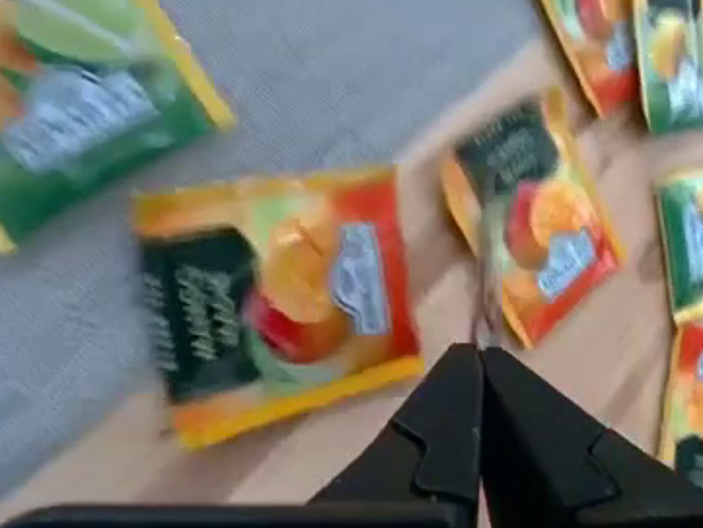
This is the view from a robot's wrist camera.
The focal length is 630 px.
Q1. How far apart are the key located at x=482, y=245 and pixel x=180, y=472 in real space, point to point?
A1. Not in frame.

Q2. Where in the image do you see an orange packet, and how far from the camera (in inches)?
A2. x=279, y=306, 7.0in

